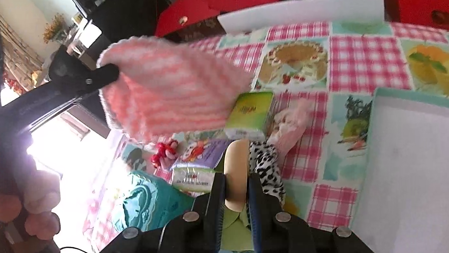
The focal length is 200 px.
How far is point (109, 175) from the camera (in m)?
0.363
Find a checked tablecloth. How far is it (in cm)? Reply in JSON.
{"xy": [359, 53], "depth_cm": 24.6}
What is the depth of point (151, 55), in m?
0.161
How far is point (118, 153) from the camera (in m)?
0.385
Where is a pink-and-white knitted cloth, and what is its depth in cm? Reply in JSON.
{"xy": [172, 89], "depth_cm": 19.3}
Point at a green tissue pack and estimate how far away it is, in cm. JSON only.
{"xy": [251, 113], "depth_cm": 23.1}
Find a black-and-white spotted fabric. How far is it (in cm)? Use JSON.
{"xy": [267, 167], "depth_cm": 17.6}
